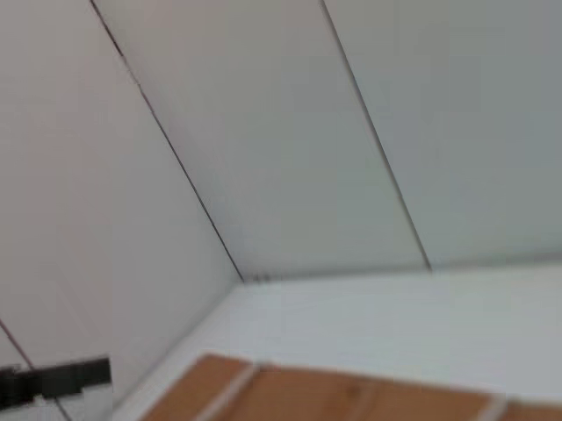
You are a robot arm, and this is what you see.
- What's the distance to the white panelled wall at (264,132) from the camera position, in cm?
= 88.1
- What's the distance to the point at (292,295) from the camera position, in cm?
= 93.7
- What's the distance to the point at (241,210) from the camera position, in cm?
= 103.7
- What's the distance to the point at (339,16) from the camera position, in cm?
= 68.5
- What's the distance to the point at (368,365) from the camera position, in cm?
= 66.0
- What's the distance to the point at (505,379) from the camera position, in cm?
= 53.9
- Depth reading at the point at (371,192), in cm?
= 80.6
